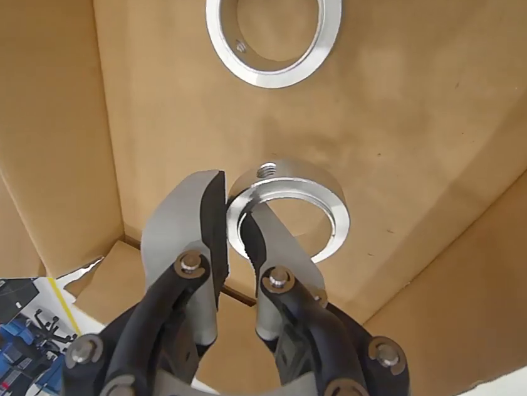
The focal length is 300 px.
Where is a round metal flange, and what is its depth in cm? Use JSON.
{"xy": [255, 69], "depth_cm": 11.7}
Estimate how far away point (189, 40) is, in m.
0.134
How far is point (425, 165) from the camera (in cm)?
12.2
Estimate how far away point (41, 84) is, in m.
0.148
